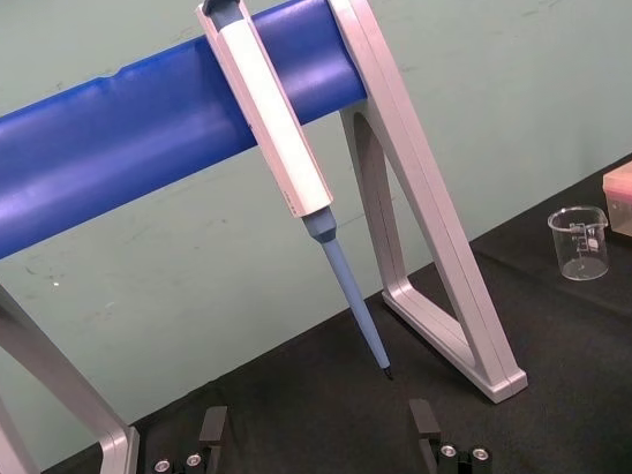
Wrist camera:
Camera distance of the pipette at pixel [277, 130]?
228 mm
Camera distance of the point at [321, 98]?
261 mm
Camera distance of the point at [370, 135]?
311 mm
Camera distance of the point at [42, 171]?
247 mm
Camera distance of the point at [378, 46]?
257 mm
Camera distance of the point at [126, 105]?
252 mm
